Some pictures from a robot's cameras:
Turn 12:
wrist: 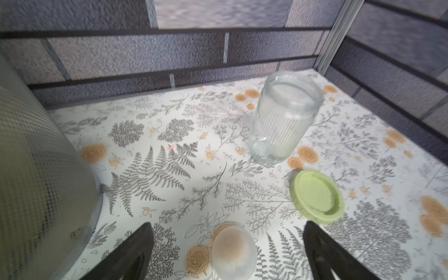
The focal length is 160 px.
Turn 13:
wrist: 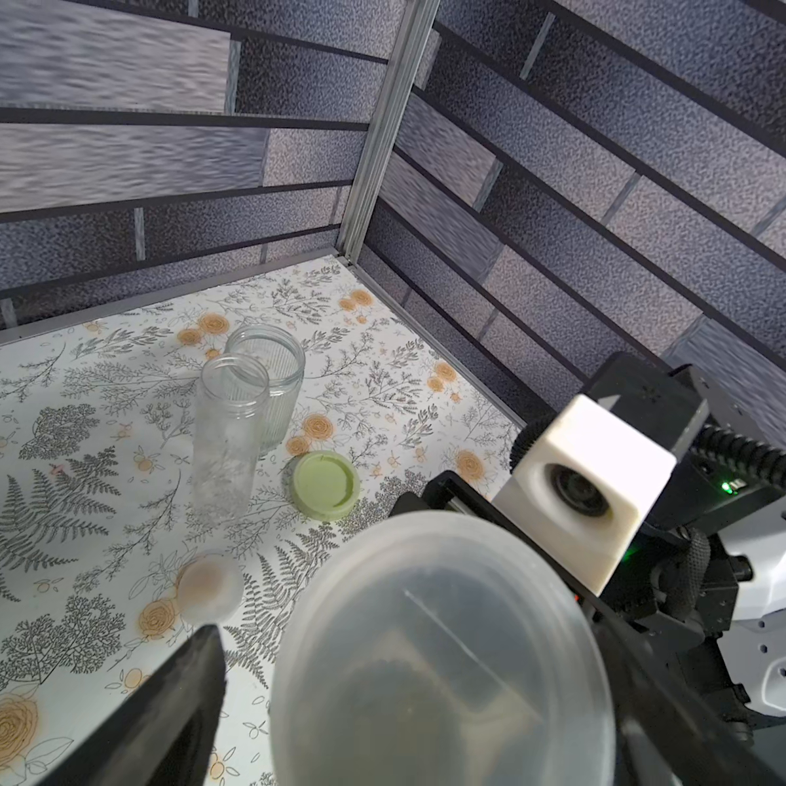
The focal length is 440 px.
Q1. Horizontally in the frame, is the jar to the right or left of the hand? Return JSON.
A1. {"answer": "left"}

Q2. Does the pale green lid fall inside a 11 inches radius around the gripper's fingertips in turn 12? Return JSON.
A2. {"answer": true}

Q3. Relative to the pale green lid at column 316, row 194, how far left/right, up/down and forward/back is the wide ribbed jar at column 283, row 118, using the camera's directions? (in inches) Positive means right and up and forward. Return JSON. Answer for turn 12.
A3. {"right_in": -2.9, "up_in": 4.3, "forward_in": -2.3}

